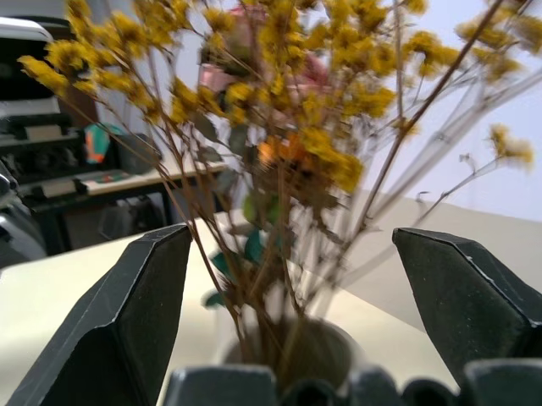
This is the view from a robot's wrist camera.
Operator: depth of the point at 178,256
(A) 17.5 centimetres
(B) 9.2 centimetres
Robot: B
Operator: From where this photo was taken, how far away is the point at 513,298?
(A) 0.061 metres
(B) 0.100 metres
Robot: A
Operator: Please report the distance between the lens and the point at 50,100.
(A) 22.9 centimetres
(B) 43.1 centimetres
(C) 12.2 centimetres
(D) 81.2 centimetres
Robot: A
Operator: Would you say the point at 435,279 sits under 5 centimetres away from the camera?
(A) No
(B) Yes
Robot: A
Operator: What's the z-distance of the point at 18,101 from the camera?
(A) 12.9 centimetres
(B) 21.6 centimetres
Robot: B
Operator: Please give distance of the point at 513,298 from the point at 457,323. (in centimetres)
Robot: 1.7 centimetres
